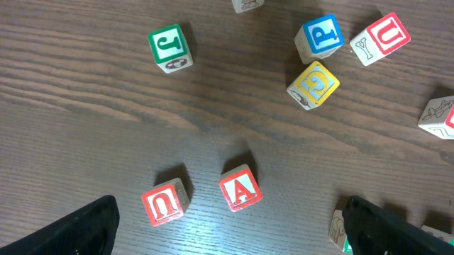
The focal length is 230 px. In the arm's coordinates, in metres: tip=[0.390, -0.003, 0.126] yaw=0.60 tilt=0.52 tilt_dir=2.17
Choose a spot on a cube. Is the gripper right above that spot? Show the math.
Cube: at (238, 191)
Going straight down, the gripper lands at: (227, 173)
Error right in the image ≈ 0.009 m
Error up in the image ≈ -0.015 m
Image right, in the arm's axes = (cos(yaw), sin(yaw)) = (cos(0.60), sin(0.60)) = (0.825, 0.565)
Image up, in the arm's axes = (-sin(yaw), cos(yaw)) = (-0.565, 0.825)
Move = error right × image right + error up × image up = 0.009 × (0.825, 0.565) + (-0.015) × (-0.565, 0.825) = (0.016, -0.007) m
Target = tip + move = (0.390, -0.003) + (0.016, -0.007) = (0.406, -0.010) m
Distance to move = √(0.016² + (-0.007)²) = 0.017 m
Lined up (within 0.02 m)? 0.017 < 0.02, so yes
